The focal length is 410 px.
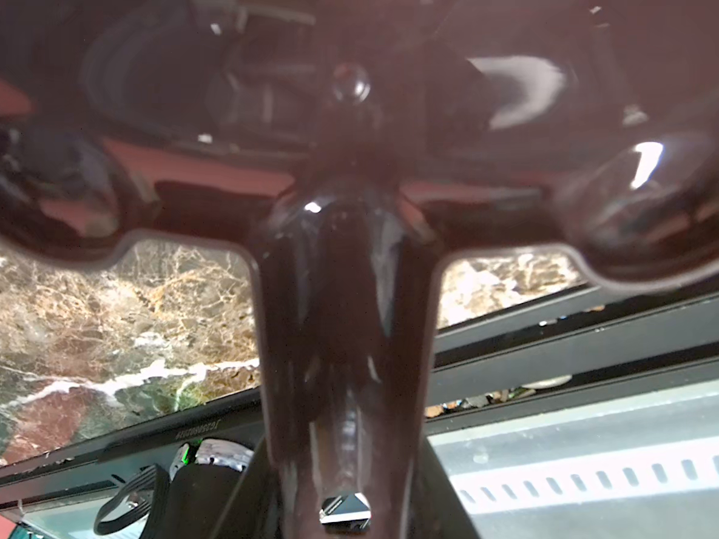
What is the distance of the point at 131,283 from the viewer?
0.17 meters

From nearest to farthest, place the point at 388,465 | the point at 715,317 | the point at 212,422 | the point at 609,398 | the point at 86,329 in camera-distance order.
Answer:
1. the point at 388,465
2. the point at 715,317
3. the point at 609,398
4. the point at 86,329
5. the point at 212,422

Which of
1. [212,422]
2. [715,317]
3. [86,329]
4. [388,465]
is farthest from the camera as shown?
[212,422]

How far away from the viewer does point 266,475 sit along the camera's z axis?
7.2cm

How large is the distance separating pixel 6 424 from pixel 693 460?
15.13 inches

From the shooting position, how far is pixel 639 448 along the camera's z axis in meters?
0.19

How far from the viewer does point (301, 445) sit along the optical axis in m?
0.07

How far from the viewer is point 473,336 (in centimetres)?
16.3

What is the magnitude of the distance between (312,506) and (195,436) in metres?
0.18

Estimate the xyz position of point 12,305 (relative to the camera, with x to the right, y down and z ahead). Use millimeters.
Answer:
(-168, 16, 193)

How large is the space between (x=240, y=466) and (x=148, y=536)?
0.153 feet

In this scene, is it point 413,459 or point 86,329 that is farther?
point 86,329

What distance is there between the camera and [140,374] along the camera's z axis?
0.21 meters

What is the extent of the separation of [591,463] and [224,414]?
0.18 m

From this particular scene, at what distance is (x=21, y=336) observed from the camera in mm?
208

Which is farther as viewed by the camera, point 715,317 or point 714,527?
point 714,527

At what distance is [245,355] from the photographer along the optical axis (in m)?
0.19

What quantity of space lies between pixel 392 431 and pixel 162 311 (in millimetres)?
142

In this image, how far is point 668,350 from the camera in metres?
0.15

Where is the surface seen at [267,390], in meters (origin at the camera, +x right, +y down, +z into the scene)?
(-0.016, 0.019, 0.072)

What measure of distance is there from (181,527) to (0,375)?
0.14 metres

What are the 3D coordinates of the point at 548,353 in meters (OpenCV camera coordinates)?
(0.072, 0.029, 0.163)
